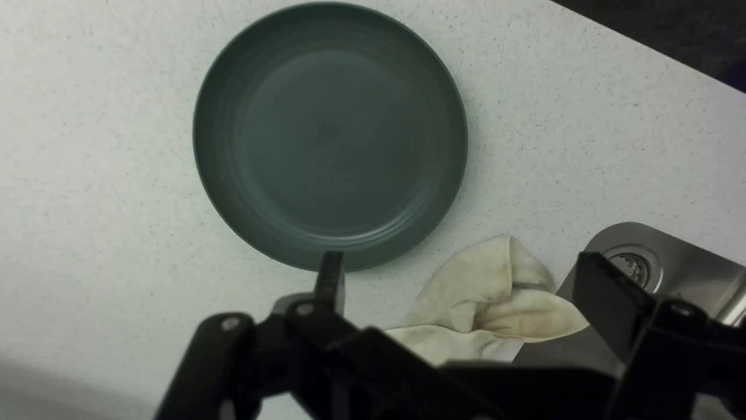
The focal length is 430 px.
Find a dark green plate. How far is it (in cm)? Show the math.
Location: (330, 121)
Endpoints: (194, 132), (466, 140)
Size in the image = √((466 − 194)² + (140 − 132)²) = 272 px
Physical size ≈ 24.9 cm
Distance = focal length × physical size / size in the image = 430 × 24.9 / 272 = 39.4 cm
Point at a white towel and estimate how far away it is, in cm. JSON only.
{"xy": [485, 302], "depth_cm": 45.1}
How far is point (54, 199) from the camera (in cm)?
44.3
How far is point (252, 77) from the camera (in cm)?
39.7
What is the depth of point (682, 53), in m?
1.23
